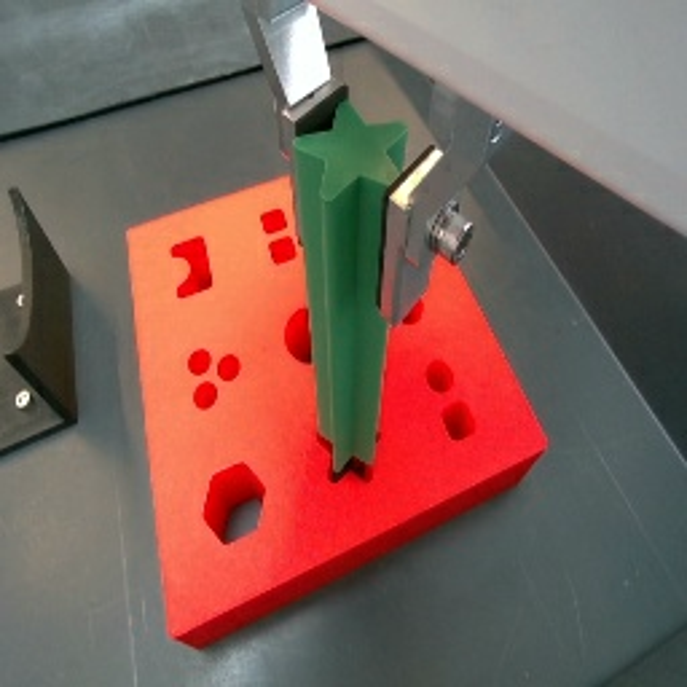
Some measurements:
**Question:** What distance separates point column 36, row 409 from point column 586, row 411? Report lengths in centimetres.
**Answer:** 41.6 centimetres

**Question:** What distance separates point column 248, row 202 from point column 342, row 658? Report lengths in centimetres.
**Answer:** 25.6 centimetres

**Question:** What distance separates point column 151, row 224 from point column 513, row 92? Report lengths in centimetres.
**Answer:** 31.7 centimetres

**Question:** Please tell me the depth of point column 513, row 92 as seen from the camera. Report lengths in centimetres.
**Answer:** 6.9 centimetres

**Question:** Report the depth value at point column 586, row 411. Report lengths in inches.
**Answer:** 12.5 inches

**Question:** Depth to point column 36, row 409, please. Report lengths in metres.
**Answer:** 0.311 metres

